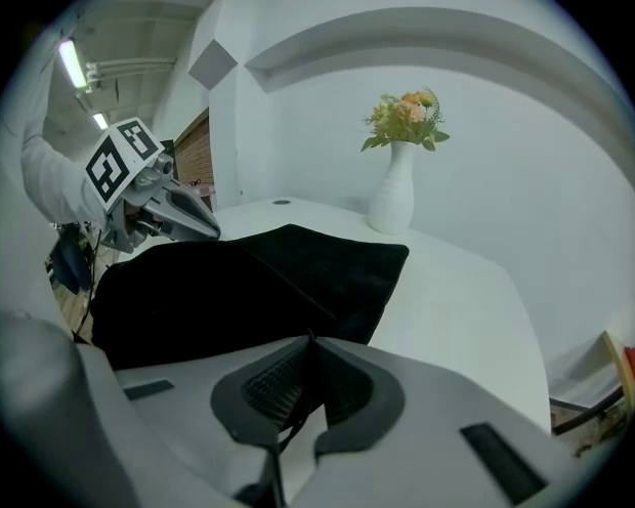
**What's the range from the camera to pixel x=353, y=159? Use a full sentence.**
Relative to the camera, pixel x=353, y=159 sits at a depth of 22.4 inches.

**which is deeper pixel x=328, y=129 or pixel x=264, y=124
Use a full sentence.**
Depth comparison of pixel x=328, y=129 and pixel x=264, y=124: the farther is pixel x=264, y=124.

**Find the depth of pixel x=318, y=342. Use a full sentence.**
From the look of it, pixel x=318, y=342 is 3.8 inches from the camera.

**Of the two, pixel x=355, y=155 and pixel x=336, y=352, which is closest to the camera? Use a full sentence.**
Comparing pixel x=355, y=155 and pixel x=336, y=352, the smaller distance from the camera belongs to pixel x=336, y=352.

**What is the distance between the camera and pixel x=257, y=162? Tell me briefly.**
The distance between the lens and pixel x=257, y=162 is 31.0 inches.

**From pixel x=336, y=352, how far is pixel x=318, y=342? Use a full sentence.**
Taking depth into account, pixel x=336, y=352 and pixel x=318, y=342 are 0.7 inches apart.

